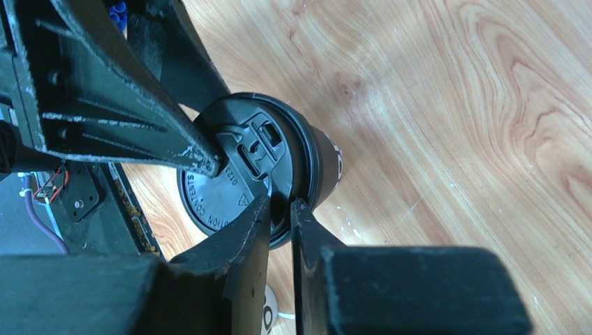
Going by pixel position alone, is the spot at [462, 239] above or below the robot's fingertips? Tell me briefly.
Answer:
In the photo, the spot at [462, 239] is below the robot's fingertips.
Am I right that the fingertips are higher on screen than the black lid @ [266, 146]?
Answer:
No.
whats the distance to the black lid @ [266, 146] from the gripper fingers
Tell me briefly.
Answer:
The black lid @ [266, 146] lies roughly 2.9 centimeters from the fingertips.
